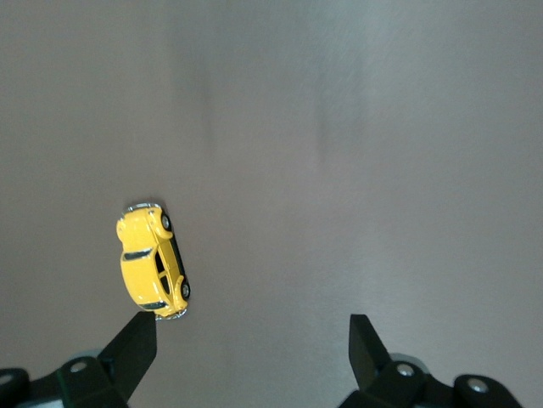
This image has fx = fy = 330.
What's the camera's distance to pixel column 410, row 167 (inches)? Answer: 10.8
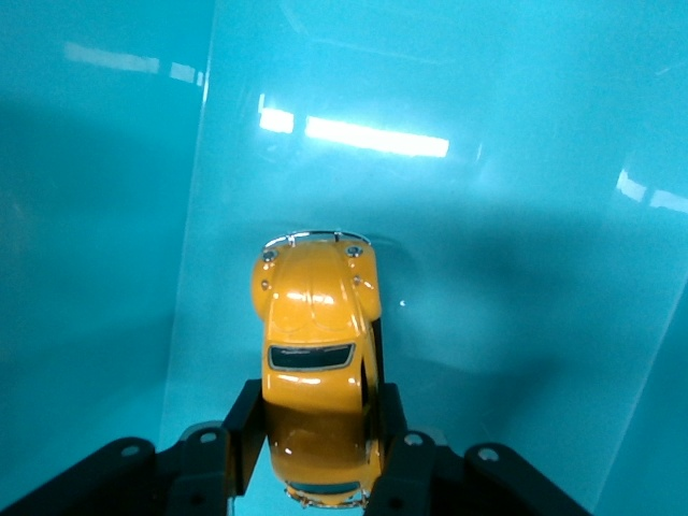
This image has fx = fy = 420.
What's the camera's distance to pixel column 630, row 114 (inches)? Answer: 6.5
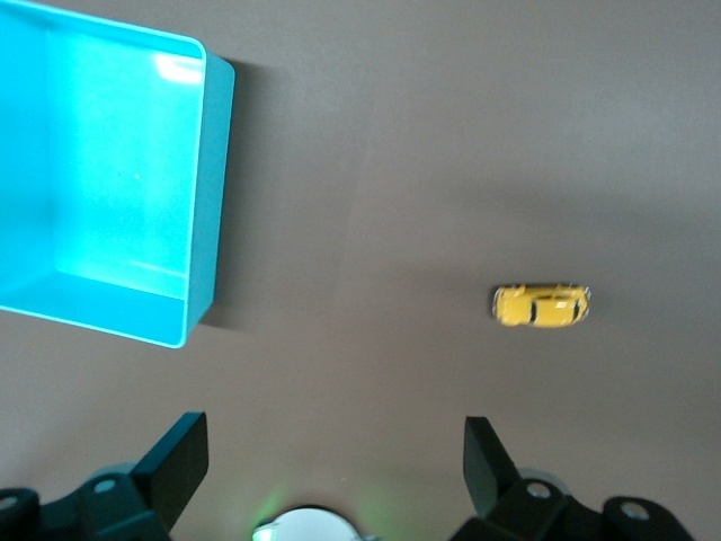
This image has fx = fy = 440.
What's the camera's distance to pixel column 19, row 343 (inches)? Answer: 24.7
